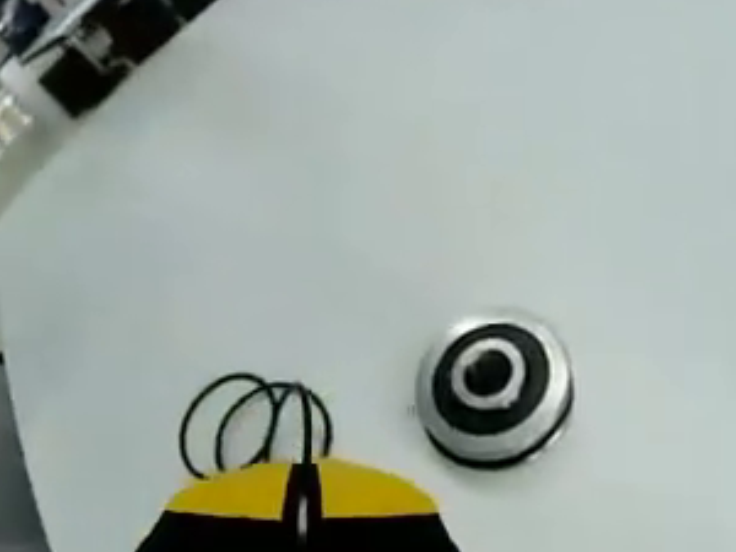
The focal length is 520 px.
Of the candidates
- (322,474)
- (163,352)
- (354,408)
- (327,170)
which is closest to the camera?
(322,474)

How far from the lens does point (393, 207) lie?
0.210 meters

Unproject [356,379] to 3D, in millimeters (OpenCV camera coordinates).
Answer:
(-3, 34, 170)

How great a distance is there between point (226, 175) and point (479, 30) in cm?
16.6

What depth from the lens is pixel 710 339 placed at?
0.122m

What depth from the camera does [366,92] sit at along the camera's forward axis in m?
0.271

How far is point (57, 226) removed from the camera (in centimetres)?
36.6

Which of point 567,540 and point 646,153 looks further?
point 646,153

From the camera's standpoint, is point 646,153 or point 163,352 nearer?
point 646,153

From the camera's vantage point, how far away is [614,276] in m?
0.148

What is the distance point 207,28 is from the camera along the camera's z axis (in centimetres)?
50.3

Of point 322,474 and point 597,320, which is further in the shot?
point 597,320

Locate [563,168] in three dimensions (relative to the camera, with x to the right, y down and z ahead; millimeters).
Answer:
(73, -38, 181)

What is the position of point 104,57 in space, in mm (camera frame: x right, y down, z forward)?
(-2039, -1675, 3395)

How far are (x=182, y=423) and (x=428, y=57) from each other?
220mm

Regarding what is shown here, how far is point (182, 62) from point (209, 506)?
486 mm

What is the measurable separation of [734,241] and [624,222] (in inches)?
1.56

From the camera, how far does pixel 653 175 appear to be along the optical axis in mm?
160

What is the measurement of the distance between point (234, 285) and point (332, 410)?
0.085 metres

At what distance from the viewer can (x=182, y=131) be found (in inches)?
13.95

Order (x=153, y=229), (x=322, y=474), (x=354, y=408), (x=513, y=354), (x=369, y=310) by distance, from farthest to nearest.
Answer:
(x=153, y=229)
(x=369, y=310)
(x=354, y=408)
(x=513, y=354)
(x=322, y=474)

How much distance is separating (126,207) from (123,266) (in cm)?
6.4

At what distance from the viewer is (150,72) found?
0.504 meters
